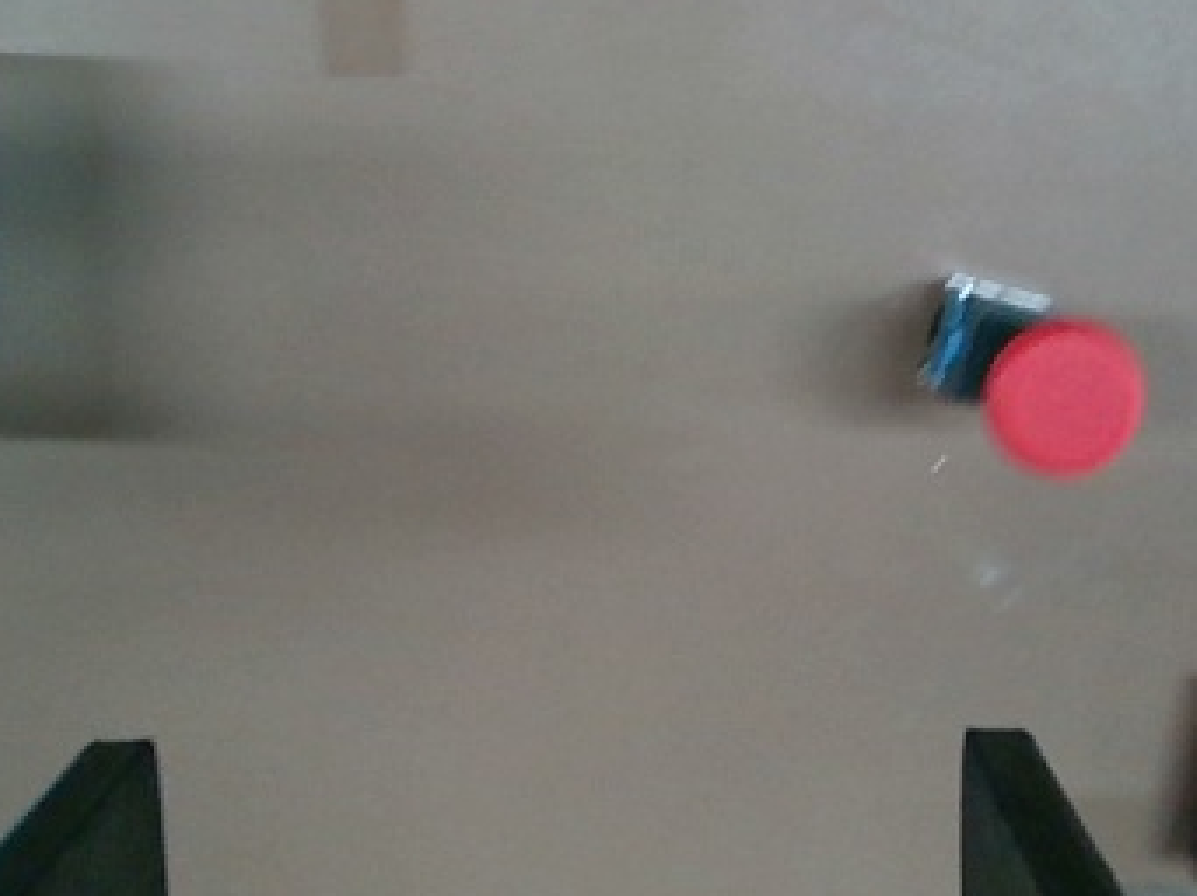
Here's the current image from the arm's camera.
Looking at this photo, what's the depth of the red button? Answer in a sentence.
The red button is at a depth of 340 mm.

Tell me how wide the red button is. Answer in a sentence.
The width across the red button works out to 40 mm.

